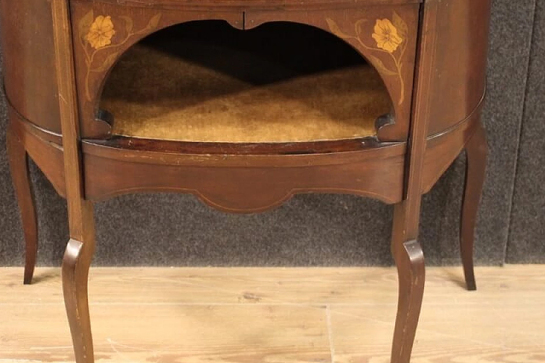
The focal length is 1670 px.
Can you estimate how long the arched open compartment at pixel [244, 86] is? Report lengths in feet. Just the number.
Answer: 1.5
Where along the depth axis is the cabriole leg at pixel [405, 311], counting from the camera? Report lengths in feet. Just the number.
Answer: 8.8
